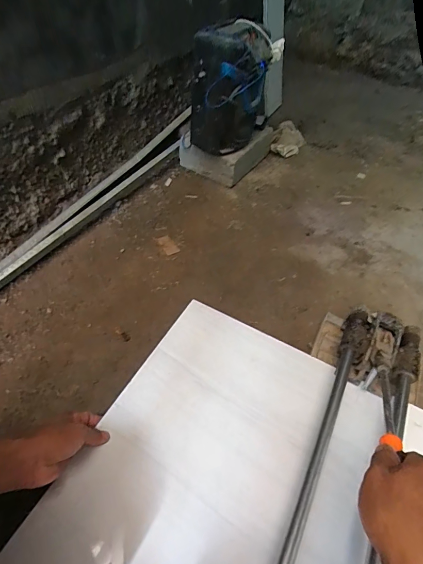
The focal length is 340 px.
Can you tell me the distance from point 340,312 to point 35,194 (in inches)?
30.35

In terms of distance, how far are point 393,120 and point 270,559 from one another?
1.72m

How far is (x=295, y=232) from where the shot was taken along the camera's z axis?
99.1cm

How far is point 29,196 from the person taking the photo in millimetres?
796

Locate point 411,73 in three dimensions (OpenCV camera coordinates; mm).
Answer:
(1088, -1136, 1870)

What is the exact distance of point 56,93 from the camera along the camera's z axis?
0.76 meters

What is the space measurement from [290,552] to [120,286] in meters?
0.59

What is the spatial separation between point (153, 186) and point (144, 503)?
2.777 feet

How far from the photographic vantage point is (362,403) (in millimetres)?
607

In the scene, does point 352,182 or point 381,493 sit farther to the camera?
point 352,182

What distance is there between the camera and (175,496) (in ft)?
1.61

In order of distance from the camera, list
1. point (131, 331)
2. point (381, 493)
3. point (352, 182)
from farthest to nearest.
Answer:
point (352, 182) → point (131, 331) → point (381, 493)

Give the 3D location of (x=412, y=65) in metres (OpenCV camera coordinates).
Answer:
(1.072, -1.157, 1.832)

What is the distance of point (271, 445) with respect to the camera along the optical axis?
0.54m

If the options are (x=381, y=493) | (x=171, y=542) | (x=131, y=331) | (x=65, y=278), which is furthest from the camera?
(x=65, y=278)

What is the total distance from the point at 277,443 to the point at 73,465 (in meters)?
0.31

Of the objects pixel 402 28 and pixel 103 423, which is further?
pixel 402 28

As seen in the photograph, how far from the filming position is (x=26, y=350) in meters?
0.67

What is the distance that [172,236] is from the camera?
925mm

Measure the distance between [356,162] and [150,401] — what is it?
1.16m

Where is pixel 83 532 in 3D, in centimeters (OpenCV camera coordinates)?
(-16.9, 33.2, 45.5)

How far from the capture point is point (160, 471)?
51.1cm
